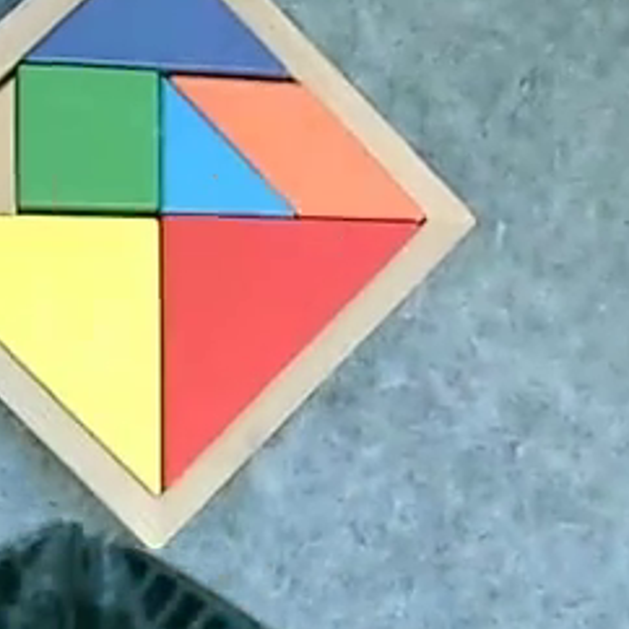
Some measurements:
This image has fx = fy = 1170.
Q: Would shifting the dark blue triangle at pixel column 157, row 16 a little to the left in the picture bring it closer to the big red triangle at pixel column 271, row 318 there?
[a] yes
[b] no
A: [b]
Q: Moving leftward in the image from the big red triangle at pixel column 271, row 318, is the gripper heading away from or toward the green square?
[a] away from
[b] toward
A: [b]
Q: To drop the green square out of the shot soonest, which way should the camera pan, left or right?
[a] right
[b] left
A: [a]
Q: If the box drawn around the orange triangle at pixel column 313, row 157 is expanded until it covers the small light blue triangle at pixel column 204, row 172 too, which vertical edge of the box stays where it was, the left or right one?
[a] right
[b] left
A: [a]
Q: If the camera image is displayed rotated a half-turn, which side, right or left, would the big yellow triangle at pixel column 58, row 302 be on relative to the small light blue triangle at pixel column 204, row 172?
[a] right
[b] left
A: [a]
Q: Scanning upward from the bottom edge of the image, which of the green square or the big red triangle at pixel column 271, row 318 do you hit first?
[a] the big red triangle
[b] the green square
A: [a]
